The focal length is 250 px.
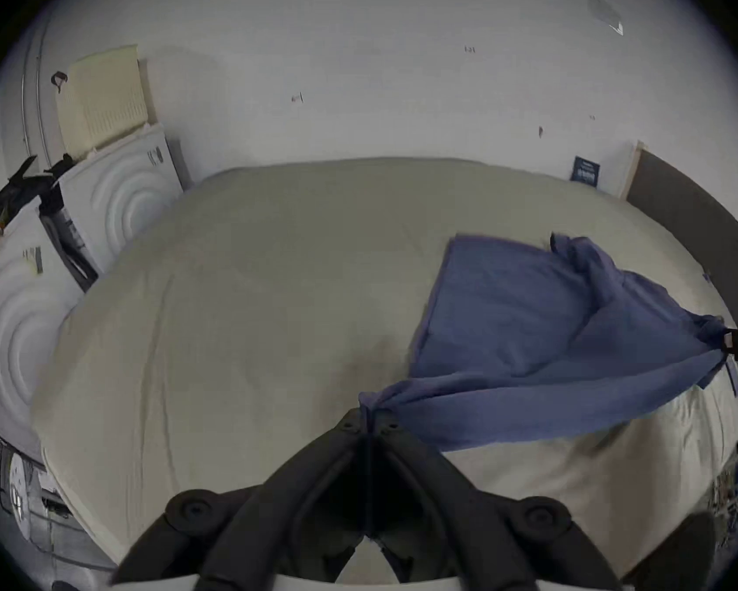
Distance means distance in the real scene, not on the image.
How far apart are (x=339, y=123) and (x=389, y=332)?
0.902 meters

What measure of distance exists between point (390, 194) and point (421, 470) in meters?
0.553

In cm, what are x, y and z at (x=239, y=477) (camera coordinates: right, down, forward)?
(-11.2, 15.4, 15.5)

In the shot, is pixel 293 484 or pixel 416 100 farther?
pixel 416 100

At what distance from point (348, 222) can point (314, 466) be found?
0.416m

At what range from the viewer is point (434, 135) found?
0.814 meters

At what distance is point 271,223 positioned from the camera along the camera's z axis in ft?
1.485

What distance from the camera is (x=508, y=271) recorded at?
0.297 meters

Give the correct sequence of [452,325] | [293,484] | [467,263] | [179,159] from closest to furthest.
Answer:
[293,484], [452,325], [467,263], [179,159]

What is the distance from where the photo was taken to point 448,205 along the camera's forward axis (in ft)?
1.598

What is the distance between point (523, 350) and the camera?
0.214 meters

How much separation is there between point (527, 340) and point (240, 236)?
48.7cm

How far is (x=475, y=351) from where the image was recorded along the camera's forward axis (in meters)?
0.221

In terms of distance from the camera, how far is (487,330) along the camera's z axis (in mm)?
236

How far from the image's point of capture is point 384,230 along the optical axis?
0.412 m

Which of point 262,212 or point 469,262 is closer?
point 469,262

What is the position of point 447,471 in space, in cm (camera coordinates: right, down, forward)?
(2.4, 5.4, 6.2)

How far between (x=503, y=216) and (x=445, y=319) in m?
0.345

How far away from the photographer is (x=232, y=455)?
16.9cm

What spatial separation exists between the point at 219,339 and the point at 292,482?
0.257 metres

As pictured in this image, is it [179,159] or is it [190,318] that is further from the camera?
[179,159]

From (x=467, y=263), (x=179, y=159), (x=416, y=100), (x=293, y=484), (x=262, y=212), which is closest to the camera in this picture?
(x=293, y=484)

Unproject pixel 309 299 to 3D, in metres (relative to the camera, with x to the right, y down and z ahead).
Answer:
(-0.074, 0.004, 0.300)
